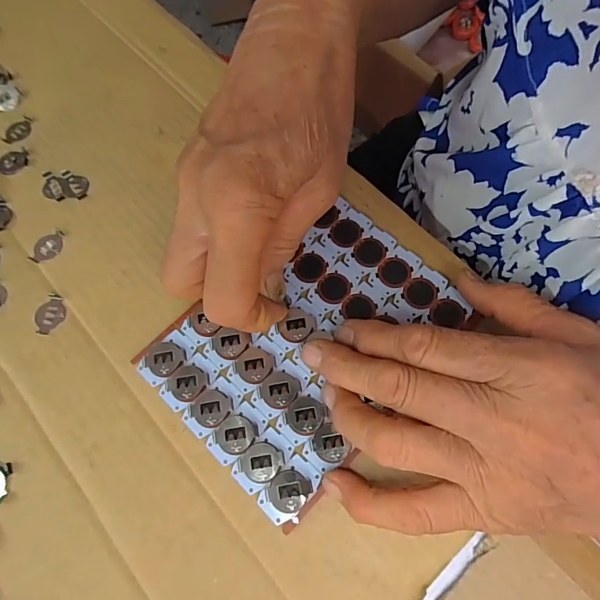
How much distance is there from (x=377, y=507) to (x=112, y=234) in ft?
0.670

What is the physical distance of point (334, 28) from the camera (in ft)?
0.549

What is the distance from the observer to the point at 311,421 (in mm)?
209

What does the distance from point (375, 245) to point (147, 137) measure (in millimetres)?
165

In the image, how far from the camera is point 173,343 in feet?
0.739

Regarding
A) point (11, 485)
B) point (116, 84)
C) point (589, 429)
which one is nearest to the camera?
point (589, 429)

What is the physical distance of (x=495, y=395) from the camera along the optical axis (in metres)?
0.163

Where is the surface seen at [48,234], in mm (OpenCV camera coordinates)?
(-150, -39, 256)

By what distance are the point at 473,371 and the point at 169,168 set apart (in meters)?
0.213

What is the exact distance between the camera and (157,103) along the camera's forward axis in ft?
0.955

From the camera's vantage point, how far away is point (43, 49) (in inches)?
12.17

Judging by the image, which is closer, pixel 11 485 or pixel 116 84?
pixel 11 485

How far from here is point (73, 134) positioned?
0.929ft

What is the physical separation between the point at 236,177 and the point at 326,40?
0.211 ft

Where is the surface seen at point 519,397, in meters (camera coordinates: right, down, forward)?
(0.081, 0.036, 0.158)

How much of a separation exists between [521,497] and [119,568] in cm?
17.2

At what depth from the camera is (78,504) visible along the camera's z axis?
0.665 feet

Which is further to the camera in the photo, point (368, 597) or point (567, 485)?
point (368, 597)

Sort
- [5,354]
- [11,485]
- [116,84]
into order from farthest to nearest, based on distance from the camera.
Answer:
[116,84] → [5,354] → [11,485]

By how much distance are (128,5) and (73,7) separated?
0.137ft

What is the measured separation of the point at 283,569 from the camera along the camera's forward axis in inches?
7.57

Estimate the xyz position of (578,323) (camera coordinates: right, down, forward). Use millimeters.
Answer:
(126, 11, 194)

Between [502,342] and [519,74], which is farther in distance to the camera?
[519,74]
